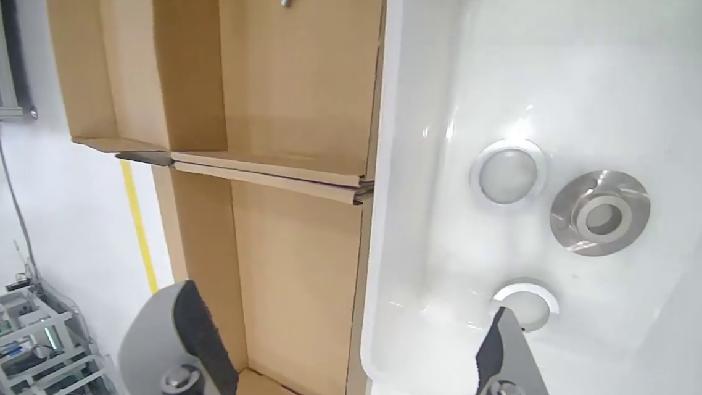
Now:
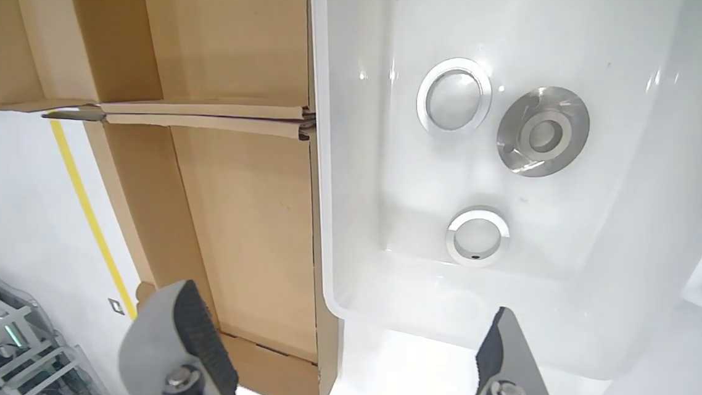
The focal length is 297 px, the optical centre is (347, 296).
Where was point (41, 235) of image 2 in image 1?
[94, 249]
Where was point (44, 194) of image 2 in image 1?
[103, 212]
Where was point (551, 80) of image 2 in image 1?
[612, 164]
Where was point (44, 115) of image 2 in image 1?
[116, 155]
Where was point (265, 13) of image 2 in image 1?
[331, 85]
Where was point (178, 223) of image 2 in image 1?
[224, 262]
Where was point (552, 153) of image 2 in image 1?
[610, 236]
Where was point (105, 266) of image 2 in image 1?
[147, 283]
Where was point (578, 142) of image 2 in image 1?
[637, 227]
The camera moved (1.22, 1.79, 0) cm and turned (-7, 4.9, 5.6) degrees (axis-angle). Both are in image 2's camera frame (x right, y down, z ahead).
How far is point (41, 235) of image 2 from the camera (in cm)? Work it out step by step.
In image 1: (94, 249)
Lens distortion: too large to triangulate
Depth ≈ 196.5 cm
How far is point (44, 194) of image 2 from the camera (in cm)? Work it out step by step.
In image 1: (103, 212)
Lens distortion: too large to triangulate
Depth ≈ 169.6 cm
